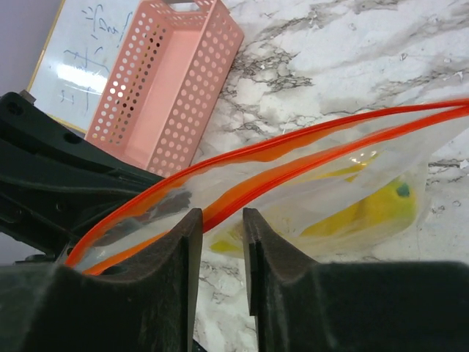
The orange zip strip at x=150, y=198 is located 4.0 cm from the end effector's fingertips.
